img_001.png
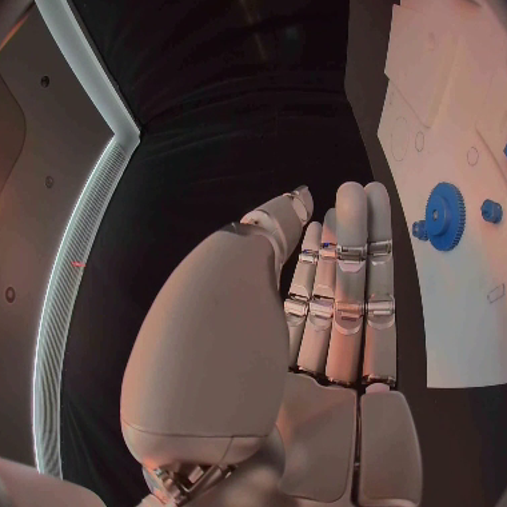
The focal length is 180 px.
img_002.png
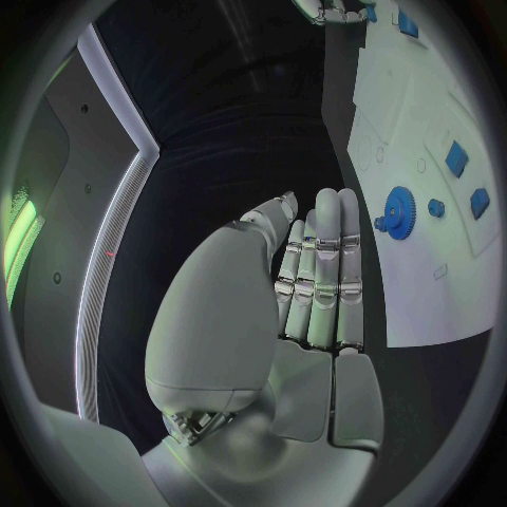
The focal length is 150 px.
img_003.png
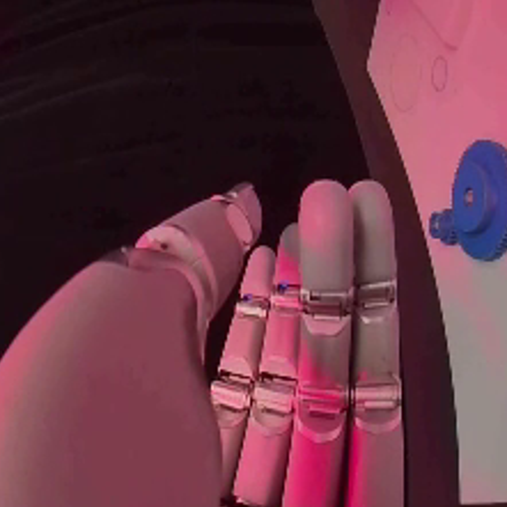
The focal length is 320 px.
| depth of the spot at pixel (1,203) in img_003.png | 779 mm. |
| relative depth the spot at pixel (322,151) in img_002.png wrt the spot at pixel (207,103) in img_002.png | -257 mm. |
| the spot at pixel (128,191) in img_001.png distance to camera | 1145 mm. |
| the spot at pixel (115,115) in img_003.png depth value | 882 mm. |
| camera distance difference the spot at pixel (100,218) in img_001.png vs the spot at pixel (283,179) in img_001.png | 349 mm. |
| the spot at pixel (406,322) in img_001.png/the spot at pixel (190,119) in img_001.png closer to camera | The spot at pixel (406,322) in img_001.png. |
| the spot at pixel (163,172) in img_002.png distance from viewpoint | 1146 mm. |
